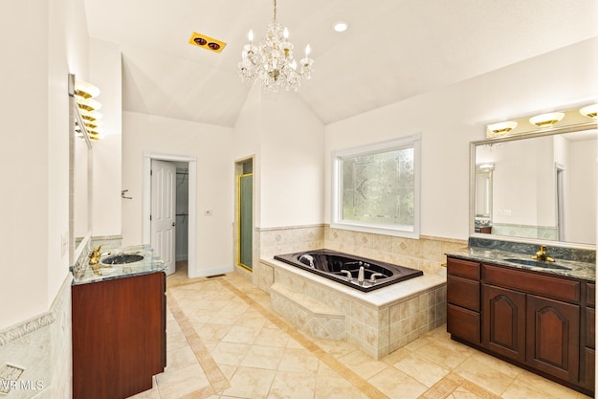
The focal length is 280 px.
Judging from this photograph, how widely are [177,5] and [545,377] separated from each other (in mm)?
4414

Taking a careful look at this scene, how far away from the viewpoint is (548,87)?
2.44 meters

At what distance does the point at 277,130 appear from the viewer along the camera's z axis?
4.14 meters

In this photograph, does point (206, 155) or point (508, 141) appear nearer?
point (508, 141)

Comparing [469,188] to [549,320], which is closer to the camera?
[549,320]

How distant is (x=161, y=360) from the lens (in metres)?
2.00

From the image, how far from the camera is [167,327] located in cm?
290

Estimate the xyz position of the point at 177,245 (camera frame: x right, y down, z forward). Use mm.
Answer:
(-2648, 1002, 6017)

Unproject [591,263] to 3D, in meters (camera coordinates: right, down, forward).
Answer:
(2.34, 0.51, 2.20)

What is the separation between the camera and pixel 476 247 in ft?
9.39

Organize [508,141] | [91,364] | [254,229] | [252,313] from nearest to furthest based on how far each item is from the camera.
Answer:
1. [91,364]
2. [508,141]
3. [252,313]
4. [254,229]

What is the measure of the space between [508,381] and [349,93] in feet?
11.3

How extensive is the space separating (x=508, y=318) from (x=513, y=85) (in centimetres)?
212

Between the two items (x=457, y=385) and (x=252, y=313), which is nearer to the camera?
(x=457, y=385)

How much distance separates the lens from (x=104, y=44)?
3.04 meters

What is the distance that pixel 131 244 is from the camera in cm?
404

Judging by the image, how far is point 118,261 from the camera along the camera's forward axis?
2482 mm

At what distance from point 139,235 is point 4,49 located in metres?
3.54

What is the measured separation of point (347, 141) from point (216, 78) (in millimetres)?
2141

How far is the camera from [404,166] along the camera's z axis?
12.1 ft

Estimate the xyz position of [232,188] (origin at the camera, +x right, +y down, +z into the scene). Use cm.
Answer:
(-118, -19, 492)

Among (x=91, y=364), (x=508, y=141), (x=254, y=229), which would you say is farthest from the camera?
(x=254, y=229)

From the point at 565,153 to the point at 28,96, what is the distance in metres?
3.64
